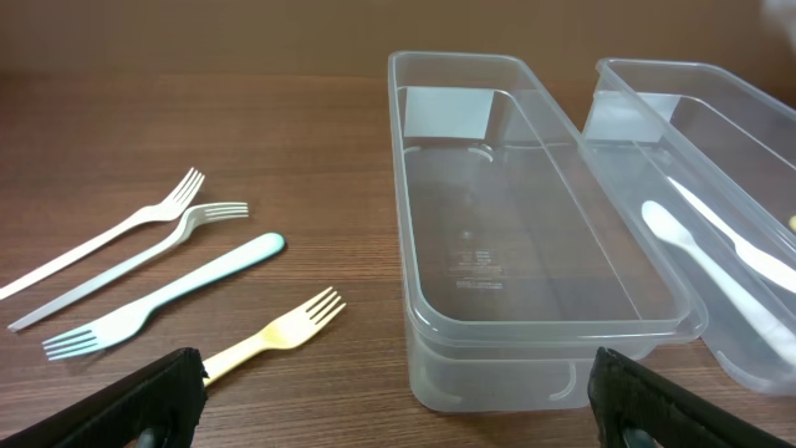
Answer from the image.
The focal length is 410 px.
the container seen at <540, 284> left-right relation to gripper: Right.
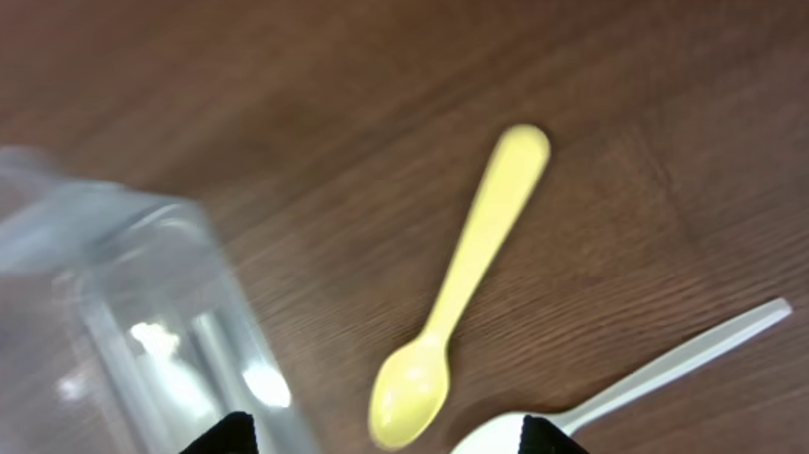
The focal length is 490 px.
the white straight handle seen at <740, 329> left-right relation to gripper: Right.
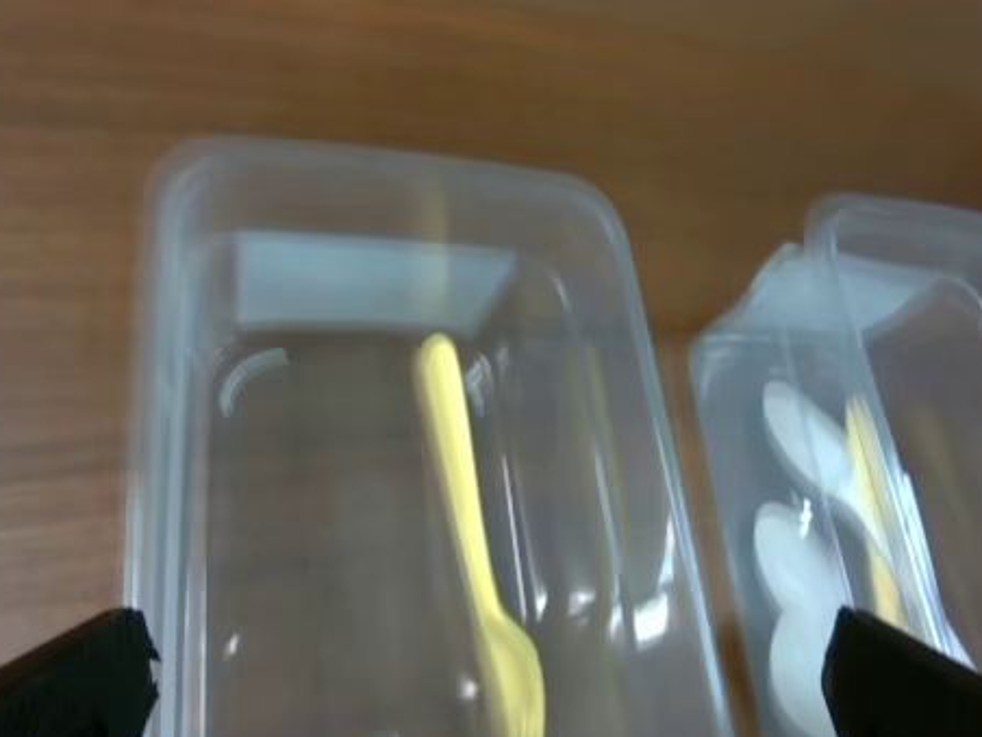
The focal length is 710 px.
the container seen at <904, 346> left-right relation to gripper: Right.
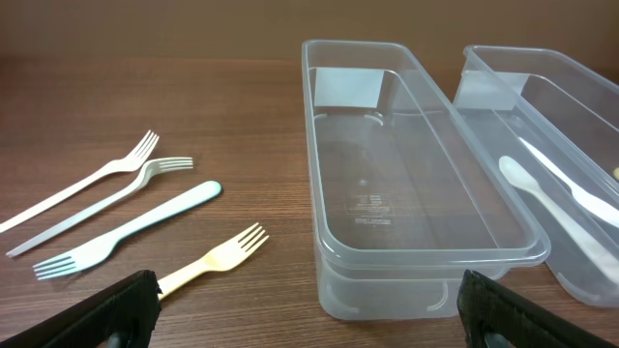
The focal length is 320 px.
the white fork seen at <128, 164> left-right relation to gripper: Left.
